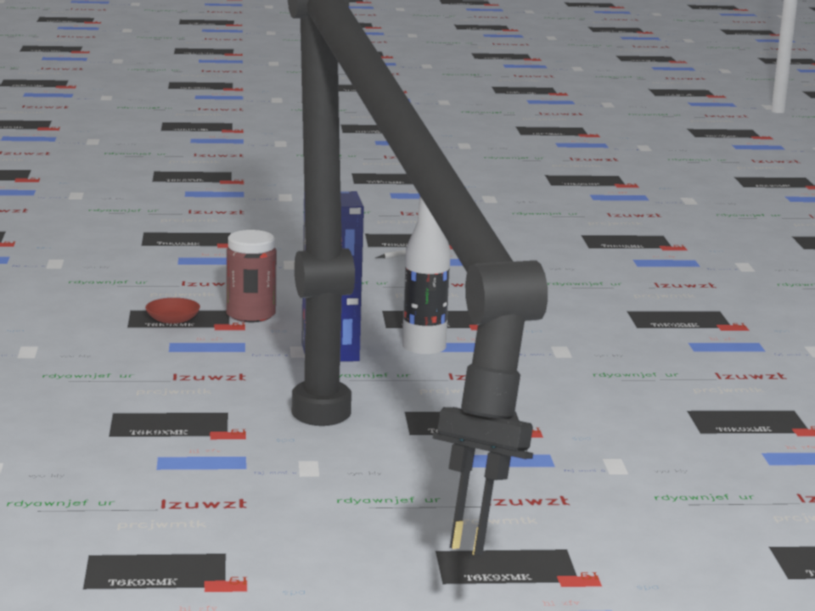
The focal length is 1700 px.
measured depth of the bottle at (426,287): 2.27 m
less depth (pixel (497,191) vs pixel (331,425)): Pixel (331,425)
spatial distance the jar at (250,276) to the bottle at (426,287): 0.26 m
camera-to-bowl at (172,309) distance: 2.41 m
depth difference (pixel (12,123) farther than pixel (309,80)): 1.39 m
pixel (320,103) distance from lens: 1.98 m
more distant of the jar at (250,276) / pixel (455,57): Pixel (455,57)
